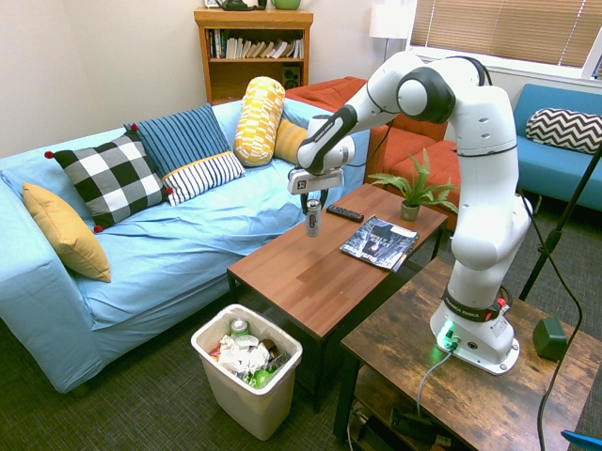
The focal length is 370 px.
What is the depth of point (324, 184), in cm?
126.8
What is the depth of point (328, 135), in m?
0.973
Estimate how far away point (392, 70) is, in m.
0.814
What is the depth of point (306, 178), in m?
1.215
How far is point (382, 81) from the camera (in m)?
0.839
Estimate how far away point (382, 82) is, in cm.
84.0
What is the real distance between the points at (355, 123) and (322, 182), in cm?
36.4
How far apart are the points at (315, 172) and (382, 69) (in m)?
0.328
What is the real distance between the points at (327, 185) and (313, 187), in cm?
5.5
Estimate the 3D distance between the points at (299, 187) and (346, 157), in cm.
20.6
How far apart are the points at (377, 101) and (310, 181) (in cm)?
41.9
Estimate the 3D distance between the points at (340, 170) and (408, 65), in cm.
49.2
